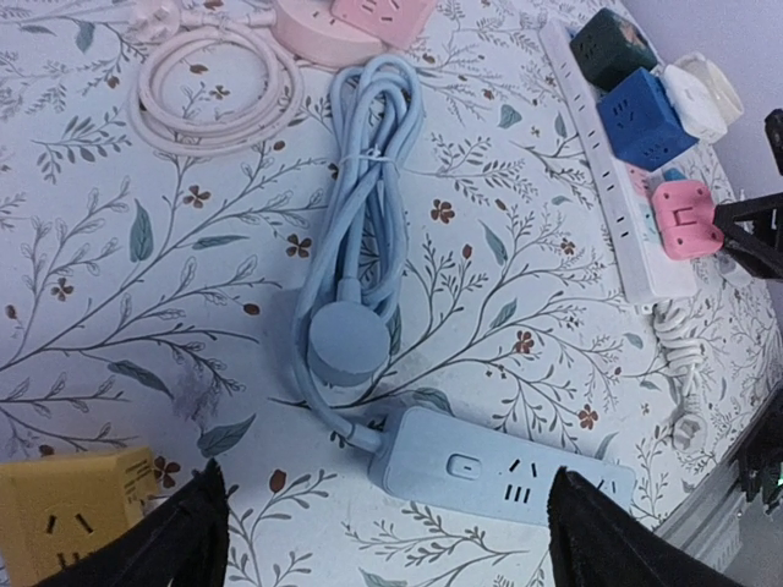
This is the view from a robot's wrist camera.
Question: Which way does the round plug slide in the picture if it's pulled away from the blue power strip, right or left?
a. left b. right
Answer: a. left

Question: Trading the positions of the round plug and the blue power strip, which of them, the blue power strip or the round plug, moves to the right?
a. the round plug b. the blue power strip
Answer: a. the round plug

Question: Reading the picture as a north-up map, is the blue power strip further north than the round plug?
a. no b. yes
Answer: a. no

